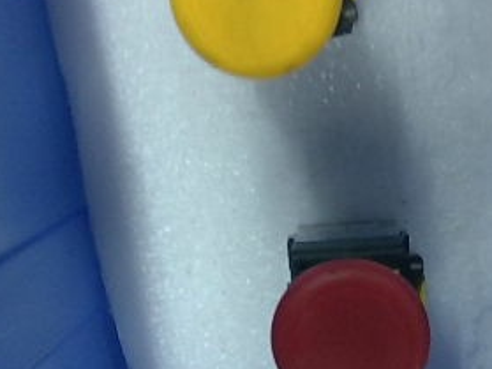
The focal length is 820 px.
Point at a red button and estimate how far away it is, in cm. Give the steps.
Position in the image: (350, 332)
Endpoints: (272, 337), (429, 337)
Span in pixels = 429 − 272 = 157 px
Real span ≈ 3.7 cm
Distance = focal length × real span / span in pixels = 820 × 3.7 / 157 = 19.3 cm
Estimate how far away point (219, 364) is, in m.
0.277
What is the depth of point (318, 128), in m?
0.261
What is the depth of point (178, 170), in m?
0.265
